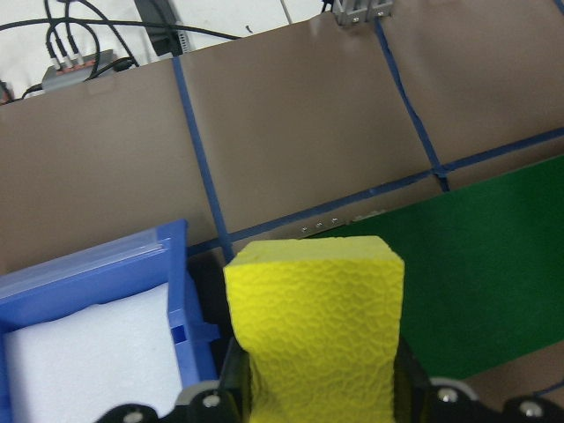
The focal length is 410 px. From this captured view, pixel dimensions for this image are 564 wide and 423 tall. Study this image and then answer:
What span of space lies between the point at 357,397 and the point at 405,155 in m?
0.347

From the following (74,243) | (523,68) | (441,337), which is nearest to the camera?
(441,337)

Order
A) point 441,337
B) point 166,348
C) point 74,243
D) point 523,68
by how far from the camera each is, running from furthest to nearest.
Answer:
point 523,68 > point 74,243 > point 166,348 > point 441,337

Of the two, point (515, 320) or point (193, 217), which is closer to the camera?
point (515, 320)

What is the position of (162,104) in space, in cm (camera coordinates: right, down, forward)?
(-14.1, -12.4, 46.8)

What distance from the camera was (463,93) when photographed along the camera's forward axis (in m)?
0.465

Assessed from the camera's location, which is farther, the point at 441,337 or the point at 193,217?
the point at 193,217

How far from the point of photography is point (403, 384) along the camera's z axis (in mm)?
123

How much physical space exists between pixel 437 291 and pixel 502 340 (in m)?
0.062

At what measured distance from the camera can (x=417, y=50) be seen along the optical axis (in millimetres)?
481

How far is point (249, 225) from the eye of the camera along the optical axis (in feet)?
1.404

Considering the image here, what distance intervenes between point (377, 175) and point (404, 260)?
12.2cm

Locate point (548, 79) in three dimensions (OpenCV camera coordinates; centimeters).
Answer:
(30.3, -15.2, 46.8)

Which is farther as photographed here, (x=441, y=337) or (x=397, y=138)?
(x=397, y=138)

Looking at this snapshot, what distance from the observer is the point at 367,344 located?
0.452 ft

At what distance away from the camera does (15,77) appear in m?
0.506

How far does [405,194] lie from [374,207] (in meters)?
0.038

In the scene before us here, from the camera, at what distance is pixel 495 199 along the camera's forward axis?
0.366 m

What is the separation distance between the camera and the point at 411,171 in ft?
1.446

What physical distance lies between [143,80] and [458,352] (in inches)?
17.01

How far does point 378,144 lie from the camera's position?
45.0 centimetres

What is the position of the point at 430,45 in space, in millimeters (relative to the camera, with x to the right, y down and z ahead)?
(172, -198, 483)

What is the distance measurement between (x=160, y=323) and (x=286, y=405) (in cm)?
25.6
